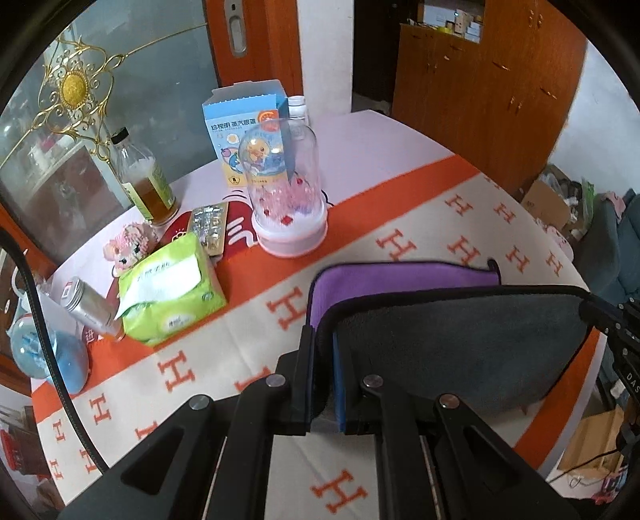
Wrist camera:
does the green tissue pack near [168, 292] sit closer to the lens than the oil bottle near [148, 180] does yes
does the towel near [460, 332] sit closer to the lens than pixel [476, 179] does yes
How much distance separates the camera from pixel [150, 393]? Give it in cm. approx. 24.1 cm
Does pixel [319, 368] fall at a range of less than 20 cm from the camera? yes
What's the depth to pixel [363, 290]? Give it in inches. approx. 12.1 in
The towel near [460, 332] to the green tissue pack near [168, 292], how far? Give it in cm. approx. 28.4 cm
